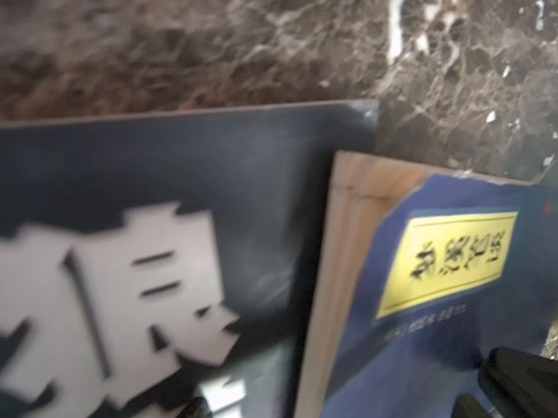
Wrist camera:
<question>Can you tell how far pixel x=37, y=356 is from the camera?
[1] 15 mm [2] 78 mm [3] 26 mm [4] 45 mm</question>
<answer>[2]</answer>
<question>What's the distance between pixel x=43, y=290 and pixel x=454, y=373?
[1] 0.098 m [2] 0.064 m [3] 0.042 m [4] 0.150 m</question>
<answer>[4]</answer>
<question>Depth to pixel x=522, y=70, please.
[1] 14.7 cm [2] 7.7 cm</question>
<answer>[1]</answer>
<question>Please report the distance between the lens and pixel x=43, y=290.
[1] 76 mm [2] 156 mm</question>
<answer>[1]</answer>
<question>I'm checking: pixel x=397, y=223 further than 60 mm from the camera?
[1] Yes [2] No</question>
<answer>[1]</answer>
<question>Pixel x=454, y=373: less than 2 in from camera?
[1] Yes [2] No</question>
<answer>[2]</answer>
